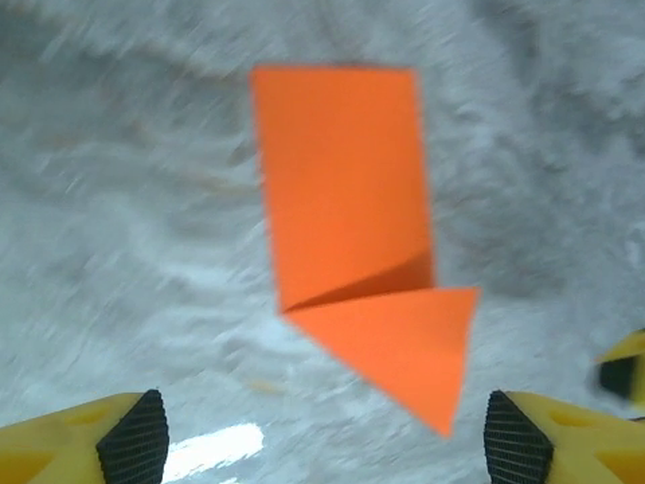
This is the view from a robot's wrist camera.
> Report the depth value at the paper at (352, 222).
A. 71.8 cm
B. 23.8 cm
C. 124.8 cm
D. 41.3 cm
B
> Is pixel (536, 293) located more distant from the camera compared to pixel (18, 239)?
A. No
B. Yes
B
> Could you estimate how far pixel (112, 436) is from the camera?
A. 14.8 cm
B. 3.6 cm
C. 30.0 cm
D. 7.3 cm
D
> closer one? pixel (632, 163) / pixel (188, 480)
A. pixel (632, 163)
B. pixel (188, 480)
B
> I need the actual distance from the paper at (352, 222) to pixel (536, 293), not the on-screen one.
A. 17.1 cm
B. 4.1 cm
C. 8.4 cm
D. 34.9 cm
A
> Estimate depth: pixel (356, 19).
A. 45.7 cm
B. 23.5 cm
B
